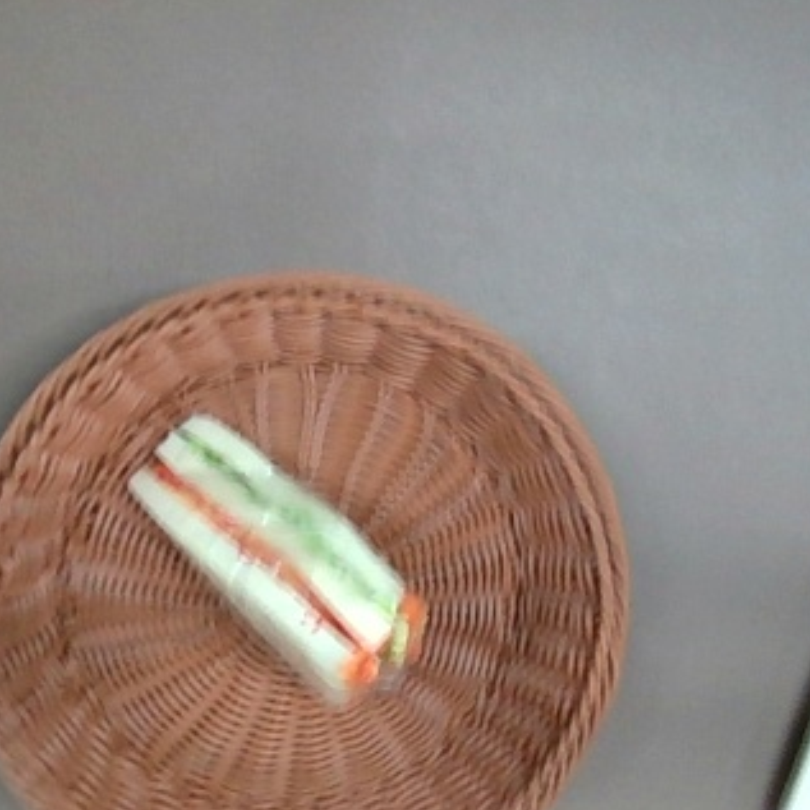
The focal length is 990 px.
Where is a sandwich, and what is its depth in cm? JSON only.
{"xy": [277, 558], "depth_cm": 40.1}
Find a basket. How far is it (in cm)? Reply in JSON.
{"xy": [192, 783], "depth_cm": 48.7}
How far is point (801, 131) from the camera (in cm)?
45.7
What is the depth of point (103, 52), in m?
0.43
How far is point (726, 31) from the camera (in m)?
0.45
